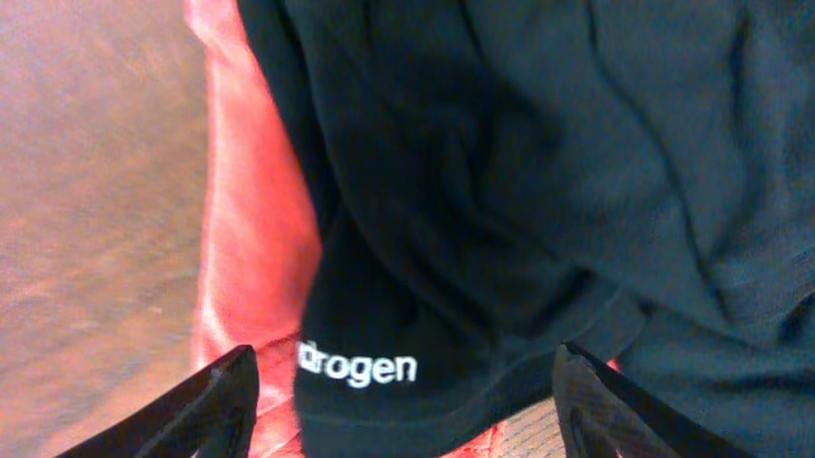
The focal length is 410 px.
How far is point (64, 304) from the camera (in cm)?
14.4
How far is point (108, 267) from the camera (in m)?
0.146
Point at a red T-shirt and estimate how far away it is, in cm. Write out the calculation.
Pixel: (248, 229)
Edges: (203, 229), (315, 227)
Span in the image = sqrt((315 - 203)**2 + (229 - 227)**2) = 112 px
Real span ~ 3.8 cm
Depth = focal length * real span / span in the image = 410 * 3.8 / 112 = 13.9 cm
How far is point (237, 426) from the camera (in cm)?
8.4
